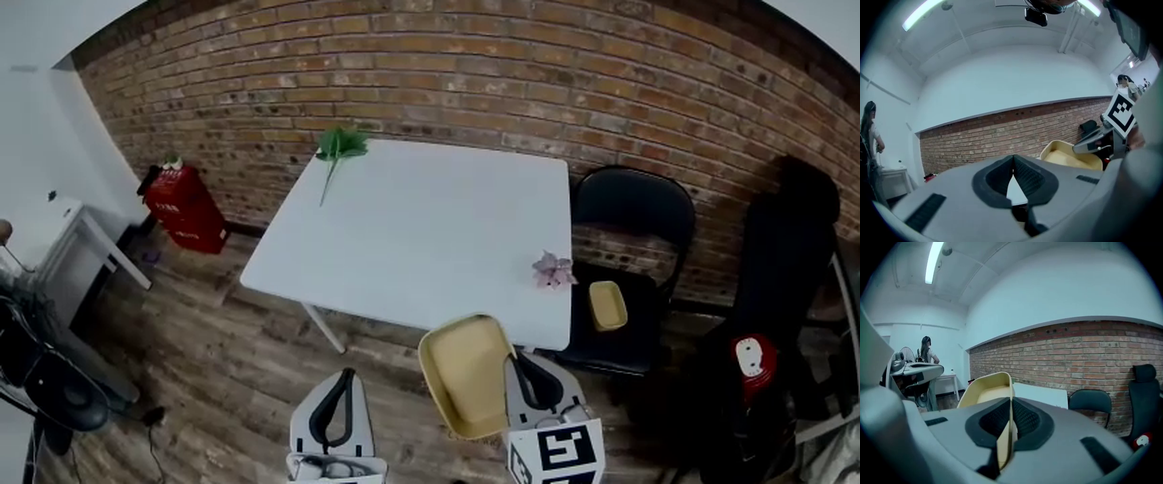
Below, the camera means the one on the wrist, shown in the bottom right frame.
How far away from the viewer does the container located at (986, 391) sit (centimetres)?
It's roughly 17.0 centimetres from the lens.

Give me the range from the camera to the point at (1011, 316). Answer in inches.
Depth: 32.3 inches.

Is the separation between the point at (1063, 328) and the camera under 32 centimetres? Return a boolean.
false

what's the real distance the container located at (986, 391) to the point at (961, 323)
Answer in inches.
Approximately 108.3 inches.

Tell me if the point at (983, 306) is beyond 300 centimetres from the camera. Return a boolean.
false

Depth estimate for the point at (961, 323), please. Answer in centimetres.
Depth: 194.3 centimetres.

